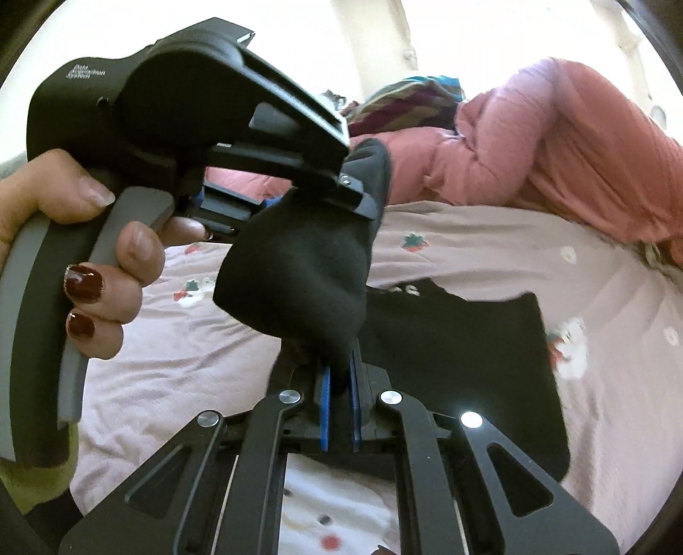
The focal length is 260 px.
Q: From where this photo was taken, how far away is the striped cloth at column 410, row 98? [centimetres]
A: 51.0 centimetres
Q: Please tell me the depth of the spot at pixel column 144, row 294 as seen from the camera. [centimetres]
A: 47.8 centimetres
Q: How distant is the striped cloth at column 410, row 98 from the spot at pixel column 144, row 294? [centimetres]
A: 78.0 centimetres
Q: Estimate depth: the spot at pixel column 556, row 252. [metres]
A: 0.327 metres
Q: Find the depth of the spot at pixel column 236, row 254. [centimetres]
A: 9.6 centimetres
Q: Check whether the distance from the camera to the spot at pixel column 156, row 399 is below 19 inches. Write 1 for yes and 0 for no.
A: 1
